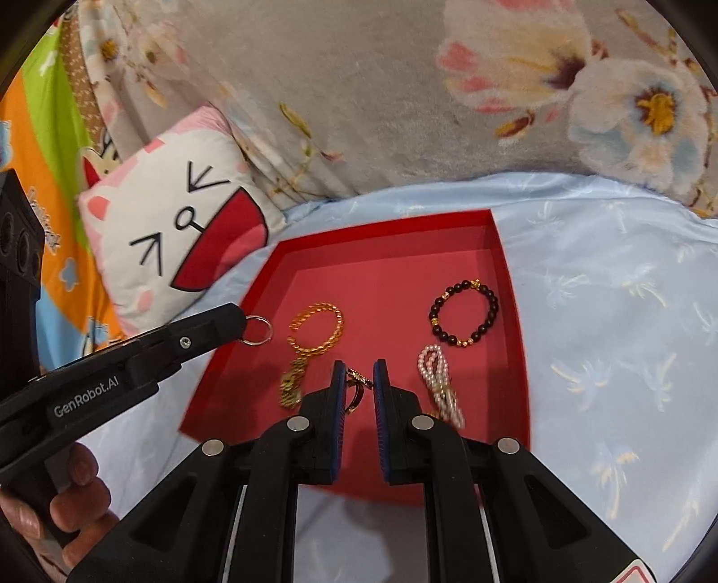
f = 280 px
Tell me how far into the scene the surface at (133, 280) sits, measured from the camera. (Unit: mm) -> Close to 332 millimeters.
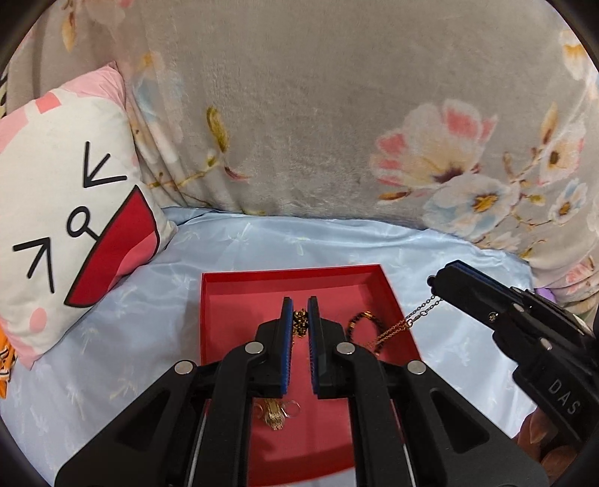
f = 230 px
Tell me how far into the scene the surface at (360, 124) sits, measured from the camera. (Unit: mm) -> Close to 260 millimeters.
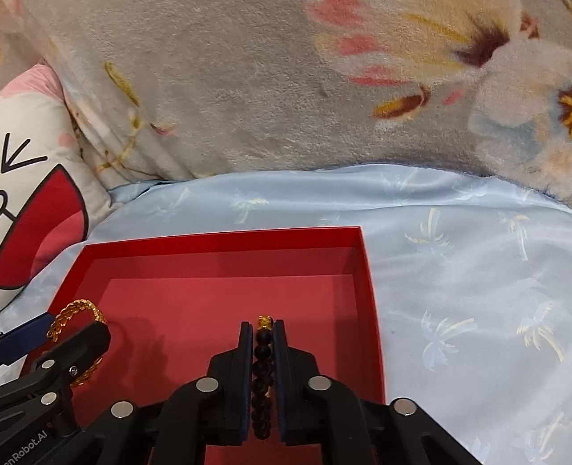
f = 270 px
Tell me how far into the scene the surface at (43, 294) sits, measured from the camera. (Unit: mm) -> Close to 232 millimeters.
